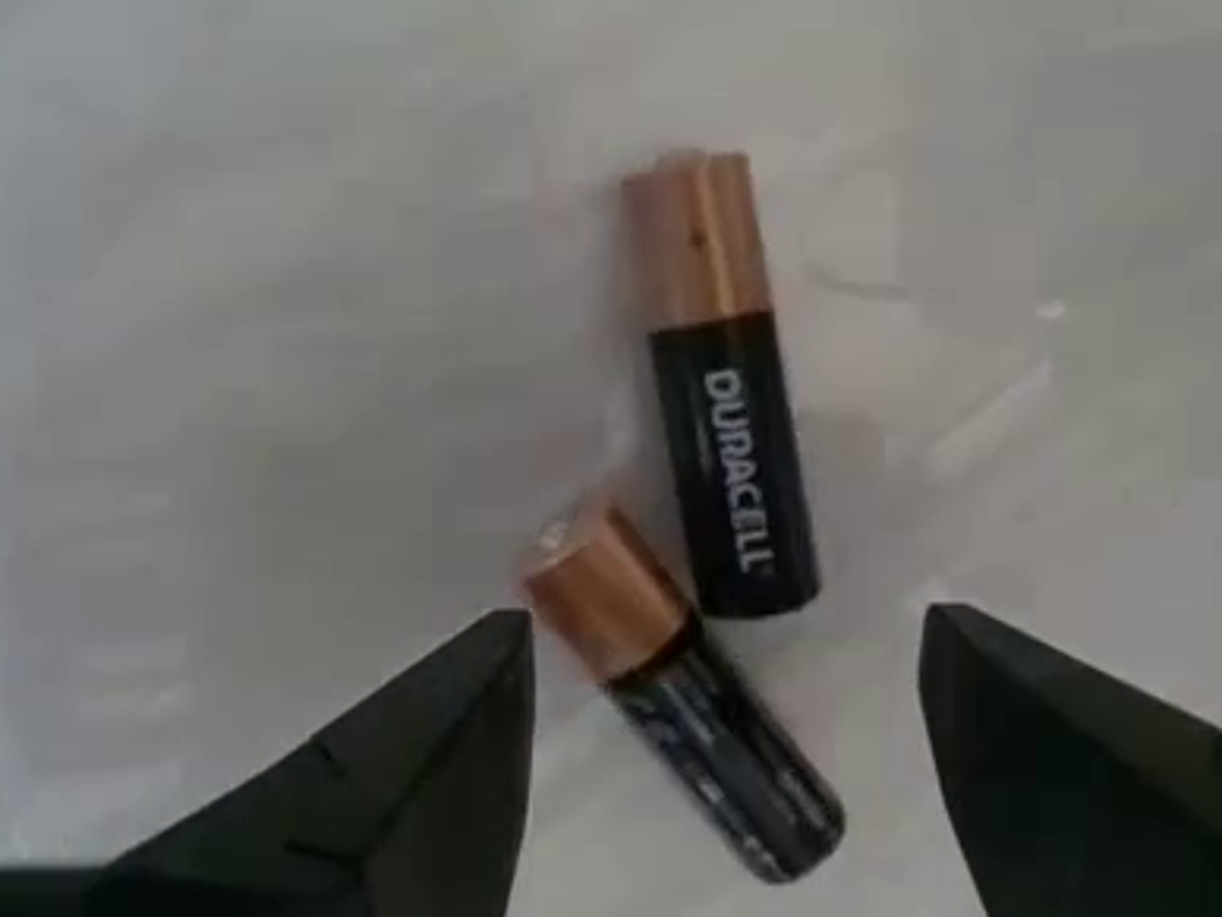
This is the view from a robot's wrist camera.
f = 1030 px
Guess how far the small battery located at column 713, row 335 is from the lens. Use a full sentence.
Along the camera's viewing axis, the small battery located at column 713, row 335 is 10.7 centimetres out.
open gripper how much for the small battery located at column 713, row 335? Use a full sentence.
The width across the small battery located at column 713, row 335 works out to 1.3 centimetres.
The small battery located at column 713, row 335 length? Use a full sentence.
Taking its longest dimension, the small battery located at column 713, row 335 measures about 4.9 centimetres.
